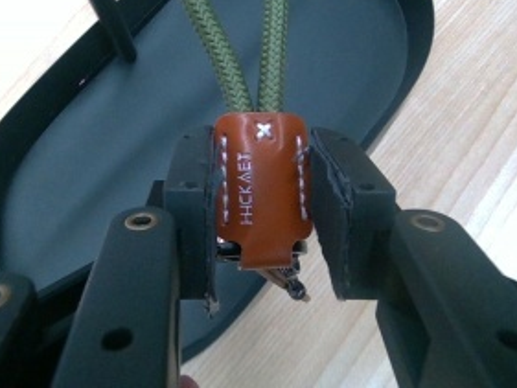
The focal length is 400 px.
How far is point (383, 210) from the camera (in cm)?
7.9
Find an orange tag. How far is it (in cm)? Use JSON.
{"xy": [262, 199], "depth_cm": 9.7}
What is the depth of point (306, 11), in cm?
25.0
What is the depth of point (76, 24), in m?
0.245
